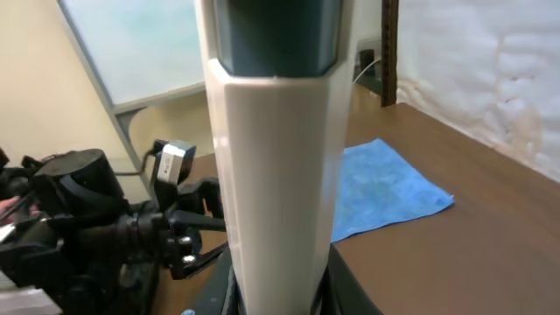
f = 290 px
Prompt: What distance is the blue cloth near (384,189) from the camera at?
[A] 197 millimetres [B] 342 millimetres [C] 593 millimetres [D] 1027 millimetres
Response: C

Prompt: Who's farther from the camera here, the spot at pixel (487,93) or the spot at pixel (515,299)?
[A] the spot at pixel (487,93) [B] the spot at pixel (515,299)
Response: A

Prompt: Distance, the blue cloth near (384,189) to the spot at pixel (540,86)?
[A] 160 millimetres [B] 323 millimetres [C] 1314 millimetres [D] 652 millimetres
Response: B

